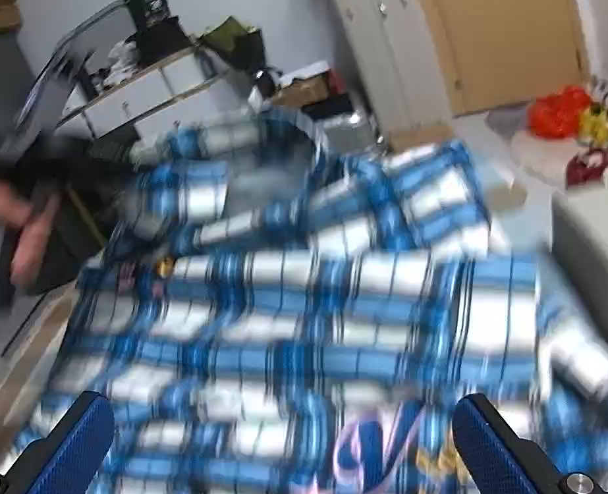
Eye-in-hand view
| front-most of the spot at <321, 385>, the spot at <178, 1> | the spot at <321, 385> |
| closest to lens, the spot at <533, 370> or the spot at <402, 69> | the spot at <533, 370> |
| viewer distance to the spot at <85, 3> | 1.48 m |
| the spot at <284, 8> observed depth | 1.56 m |
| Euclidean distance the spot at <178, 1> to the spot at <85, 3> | 0.48 m |
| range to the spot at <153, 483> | 0.24 m |
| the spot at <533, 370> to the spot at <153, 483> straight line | 0.26 m |
